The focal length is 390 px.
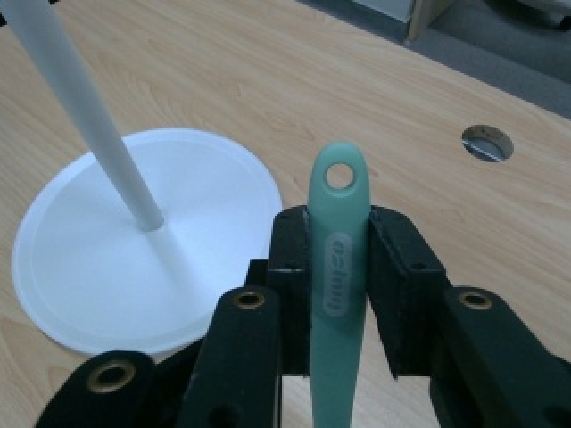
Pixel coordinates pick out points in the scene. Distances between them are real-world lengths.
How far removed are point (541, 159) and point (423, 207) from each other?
0.444 feet

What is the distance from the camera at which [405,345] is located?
77mm

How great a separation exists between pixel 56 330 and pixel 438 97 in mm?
402

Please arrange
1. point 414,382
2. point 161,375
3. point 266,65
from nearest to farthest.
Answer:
point 161,375 → point 414,382 → point 266,65

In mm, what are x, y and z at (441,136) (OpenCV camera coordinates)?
(153, -76, 373)

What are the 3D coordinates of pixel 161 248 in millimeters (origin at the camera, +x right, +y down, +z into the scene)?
(-94, 26, 300)

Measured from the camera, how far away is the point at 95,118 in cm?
21.8

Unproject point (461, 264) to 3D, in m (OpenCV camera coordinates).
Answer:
(0.138, 0.040, 0.296)

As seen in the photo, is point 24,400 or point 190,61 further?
point 190,61

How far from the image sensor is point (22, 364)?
26.5cm

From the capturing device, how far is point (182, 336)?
0.26 m

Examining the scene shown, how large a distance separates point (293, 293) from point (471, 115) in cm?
38.4

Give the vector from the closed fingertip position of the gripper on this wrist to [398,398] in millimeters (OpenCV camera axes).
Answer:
(59, 112, 133)

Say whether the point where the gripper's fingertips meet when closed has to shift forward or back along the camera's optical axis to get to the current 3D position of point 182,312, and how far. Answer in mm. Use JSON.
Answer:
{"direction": "forward", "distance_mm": 160}

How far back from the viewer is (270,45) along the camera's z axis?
46.2 cm

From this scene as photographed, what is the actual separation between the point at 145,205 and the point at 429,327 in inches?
9.92

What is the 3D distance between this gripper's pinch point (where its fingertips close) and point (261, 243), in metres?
0.19

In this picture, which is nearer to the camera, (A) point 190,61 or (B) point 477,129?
(B) point 477,129

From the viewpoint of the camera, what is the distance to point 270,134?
380 mm

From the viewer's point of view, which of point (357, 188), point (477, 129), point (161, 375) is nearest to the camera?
point (161, 375)

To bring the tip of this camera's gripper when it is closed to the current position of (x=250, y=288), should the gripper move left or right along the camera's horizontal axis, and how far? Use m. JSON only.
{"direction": "left", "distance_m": 0.021}

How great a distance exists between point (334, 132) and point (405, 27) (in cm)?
129.1

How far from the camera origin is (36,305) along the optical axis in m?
0.28

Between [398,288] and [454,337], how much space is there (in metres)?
0.01

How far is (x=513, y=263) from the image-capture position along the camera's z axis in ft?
0.97

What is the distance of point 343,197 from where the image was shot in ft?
0.31
